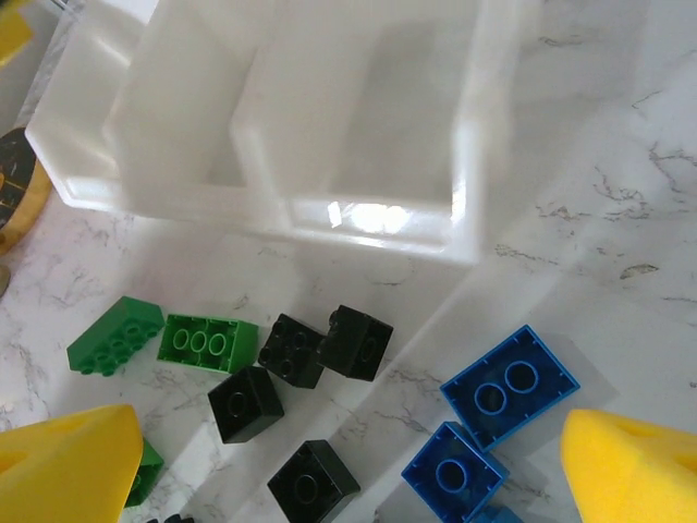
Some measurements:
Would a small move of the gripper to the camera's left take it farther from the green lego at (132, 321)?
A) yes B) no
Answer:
B)
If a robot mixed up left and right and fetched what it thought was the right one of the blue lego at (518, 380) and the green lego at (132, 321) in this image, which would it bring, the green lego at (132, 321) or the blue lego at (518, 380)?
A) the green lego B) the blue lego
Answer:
A)
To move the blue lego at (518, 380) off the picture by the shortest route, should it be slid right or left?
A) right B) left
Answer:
A)
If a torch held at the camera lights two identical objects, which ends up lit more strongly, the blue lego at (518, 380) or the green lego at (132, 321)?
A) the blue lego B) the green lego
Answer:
A)
